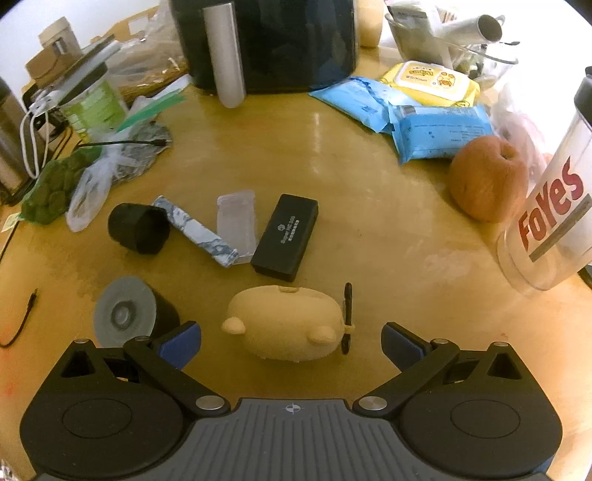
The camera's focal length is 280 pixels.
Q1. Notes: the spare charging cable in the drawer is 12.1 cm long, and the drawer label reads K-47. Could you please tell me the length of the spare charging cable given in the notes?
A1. 12.1 cm

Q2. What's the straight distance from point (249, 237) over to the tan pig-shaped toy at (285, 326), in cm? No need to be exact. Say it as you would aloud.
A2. Ten centimetres

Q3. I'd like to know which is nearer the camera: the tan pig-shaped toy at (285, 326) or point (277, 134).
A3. The tan pig-shaped toy at (285, 326)

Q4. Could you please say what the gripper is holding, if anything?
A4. The gripper does not appear to be holding anything, as its jaws are open with a gap around the tan object between them.

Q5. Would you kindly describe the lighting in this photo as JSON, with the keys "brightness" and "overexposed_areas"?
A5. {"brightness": "bright", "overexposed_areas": true}

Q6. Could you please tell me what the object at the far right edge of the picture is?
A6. It is a clear bottle or tumbler with a dark lid and red lettering on its side.

